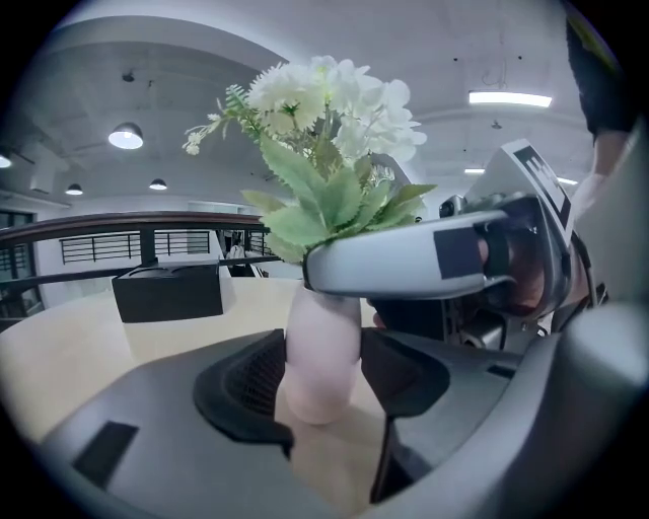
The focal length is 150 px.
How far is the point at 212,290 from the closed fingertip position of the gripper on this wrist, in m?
0.249

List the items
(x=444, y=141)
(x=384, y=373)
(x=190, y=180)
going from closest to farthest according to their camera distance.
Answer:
1. (x=384, y=373)
2. (x=444, y=141)
3. (x=190, y=180)

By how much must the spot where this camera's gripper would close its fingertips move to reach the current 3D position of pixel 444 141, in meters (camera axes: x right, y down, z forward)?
(2.782, -2.752, 2.362)

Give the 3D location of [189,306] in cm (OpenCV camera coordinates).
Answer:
(-24.0, 8.8, 21.3)

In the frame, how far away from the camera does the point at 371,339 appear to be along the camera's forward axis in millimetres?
79

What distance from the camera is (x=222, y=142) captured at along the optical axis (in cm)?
261.8

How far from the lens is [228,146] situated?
281.8 cm

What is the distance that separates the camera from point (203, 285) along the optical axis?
0.231 metres

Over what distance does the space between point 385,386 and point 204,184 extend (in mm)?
5358

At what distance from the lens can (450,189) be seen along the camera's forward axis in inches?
137.27

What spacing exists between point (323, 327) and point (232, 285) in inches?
16.28

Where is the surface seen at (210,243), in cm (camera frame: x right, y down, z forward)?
(-339.5, -41.2, 395.2)

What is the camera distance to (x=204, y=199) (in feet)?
12.464

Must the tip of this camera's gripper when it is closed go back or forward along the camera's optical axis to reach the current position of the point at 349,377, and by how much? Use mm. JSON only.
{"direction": "back", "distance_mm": 25}

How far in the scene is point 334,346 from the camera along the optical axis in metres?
0.081

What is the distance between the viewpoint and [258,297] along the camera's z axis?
0.345m

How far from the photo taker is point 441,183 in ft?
11.928

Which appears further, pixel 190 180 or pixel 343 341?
pixel 190 180

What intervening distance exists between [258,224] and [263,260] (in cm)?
20.6

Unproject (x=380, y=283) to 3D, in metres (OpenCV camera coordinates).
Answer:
(0.024, 0.011, 0.063)

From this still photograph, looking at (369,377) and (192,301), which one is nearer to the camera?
(369,377)

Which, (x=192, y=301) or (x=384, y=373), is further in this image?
(x=192, y=301)

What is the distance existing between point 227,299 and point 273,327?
0.516ft

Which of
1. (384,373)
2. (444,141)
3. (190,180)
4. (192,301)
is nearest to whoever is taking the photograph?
(384,373)

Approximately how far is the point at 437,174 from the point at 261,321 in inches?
215.45

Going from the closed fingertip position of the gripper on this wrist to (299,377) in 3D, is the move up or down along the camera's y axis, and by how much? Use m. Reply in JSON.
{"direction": "down", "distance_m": 0.025}

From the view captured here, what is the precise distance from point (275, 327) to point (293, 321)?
0.176 metres
